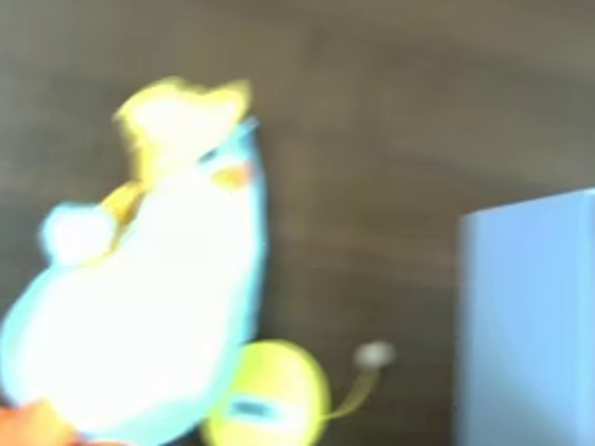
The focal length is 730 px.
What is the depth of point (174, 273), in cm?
23.3
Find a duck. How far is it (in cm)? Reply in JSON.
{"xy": [128, 326], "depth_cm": 22.0}
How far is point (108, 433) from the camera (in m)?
0.217
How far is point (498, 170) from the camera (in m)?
0.350
